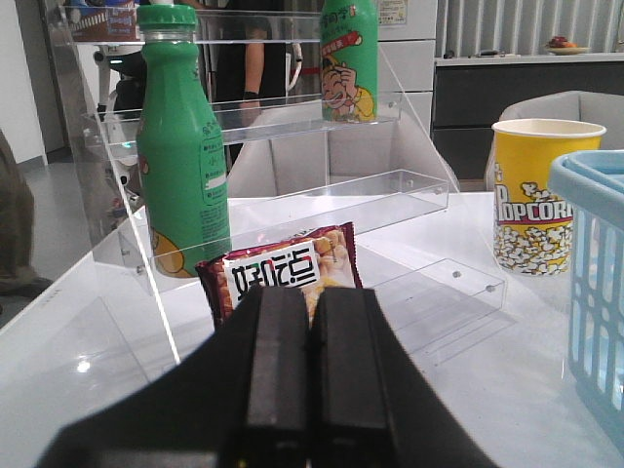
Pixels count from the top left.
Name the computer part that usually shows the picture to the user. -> The monitor
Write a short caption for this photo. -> Snacks and bottles around a clear rack
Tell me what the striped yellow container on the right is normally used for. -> It is normally used for holding popcorn while someone eats it.
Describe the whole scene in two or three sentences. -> A clear plastic rack stands on a white table, with green bottles and a snack packet on or around it. A yellow and white striped popcorn container and part of a light blue basket are on the right. Dark gripper fingers reach in from the bottom, and chairs and a person in dark clothing can be seen behind the table.
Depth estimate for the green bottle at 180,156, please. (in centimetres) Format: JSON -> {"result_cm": 35.5}
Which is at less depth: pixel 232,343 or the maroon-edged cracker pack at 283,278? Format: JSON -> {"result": "pixel 232,343"}
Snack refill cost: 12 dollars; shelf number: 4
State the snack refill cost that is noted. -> The snack refill cost is 12 dollars.
